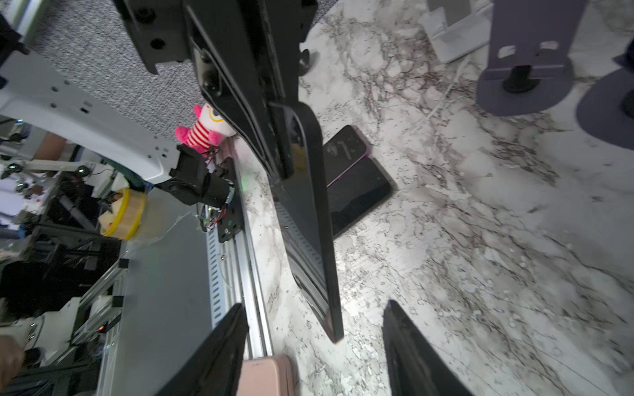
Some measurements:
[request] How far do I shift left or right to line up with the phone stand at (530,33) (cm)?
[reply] 20.3 cm right
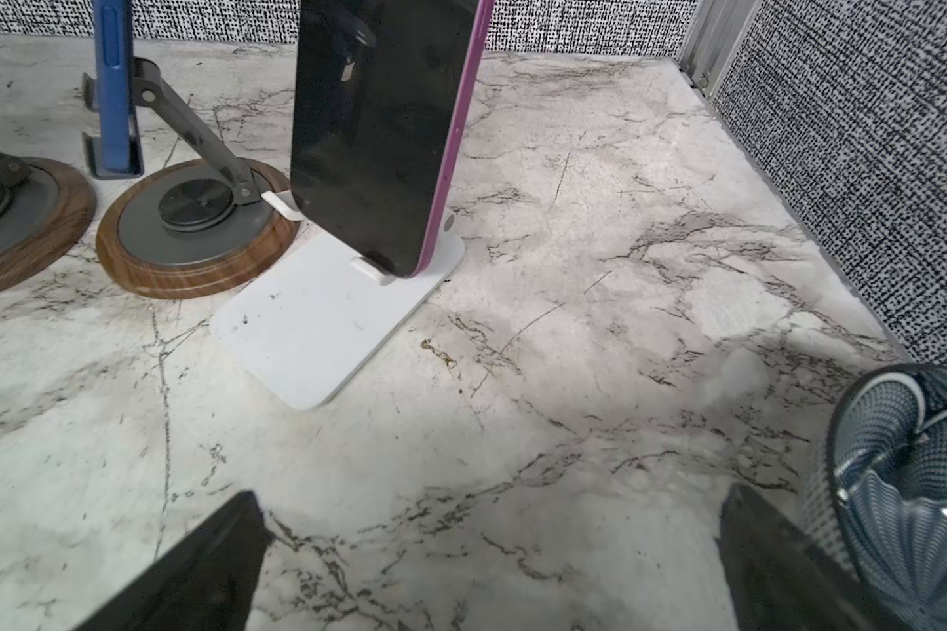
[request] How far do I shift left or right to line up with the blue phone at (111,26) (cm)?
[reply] 10.8 cm left
